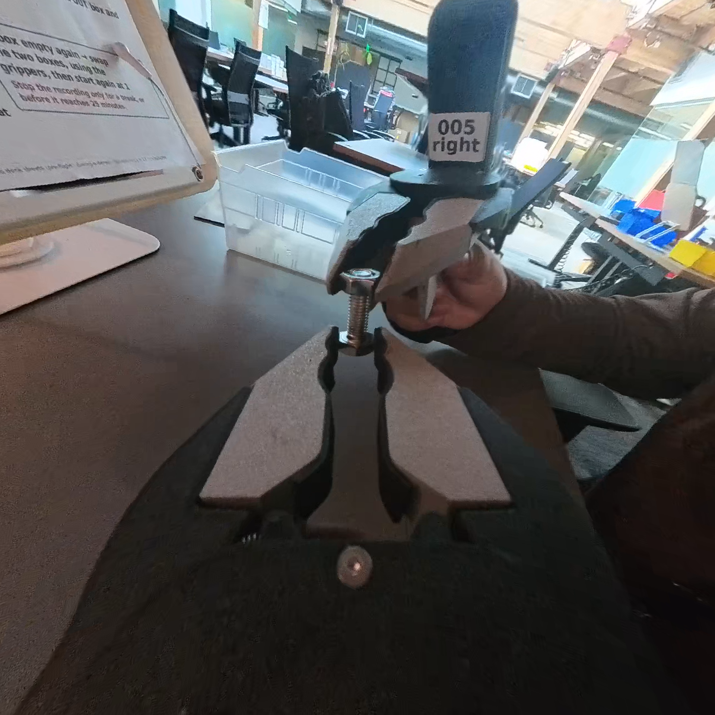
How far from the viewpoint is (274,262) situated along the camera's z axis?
37.7 cm

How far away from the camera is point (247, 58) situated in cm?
279.9

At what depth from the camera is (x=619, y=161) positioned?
16.089 feet

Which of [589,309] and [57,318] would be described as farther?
[589,309]

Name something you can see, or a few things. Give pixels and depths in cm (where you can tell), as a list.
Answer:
- nut (355, 344): 13.9 cm
- dark table (135, 329): 24.1 cm
- clear plastic bin (286, 216)
- sign stand (77, 116): 20.2 cm
- steel bolt (358, 309): 13.2 cm

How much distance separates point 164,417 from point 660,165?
257.86 inches

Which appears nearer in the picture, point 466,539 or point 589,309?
point 466,539

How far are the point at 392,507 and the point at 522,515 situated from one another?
30mm

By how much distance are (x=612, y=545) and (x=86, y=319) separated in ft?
1.695

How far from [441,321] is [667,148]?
21.827 ft

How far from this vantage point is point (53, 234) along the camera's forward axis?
29.4 cm

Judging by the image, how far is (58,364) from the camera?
0.200m

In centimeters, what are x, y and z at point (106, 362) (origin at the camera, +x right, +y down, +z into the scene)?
(-17.7, 0.4, 21.1)

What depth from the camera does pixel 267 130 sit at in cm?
427.9

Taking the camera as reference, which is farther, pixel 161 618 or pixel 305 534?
pixel 305 534

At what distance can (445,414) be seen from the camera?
0.278 feet

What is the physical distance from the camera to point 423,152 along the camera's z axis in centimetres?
239.4

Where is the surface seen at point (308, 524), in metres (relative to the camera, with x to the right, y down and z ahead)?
(-0.028, 0.095, 0.170)
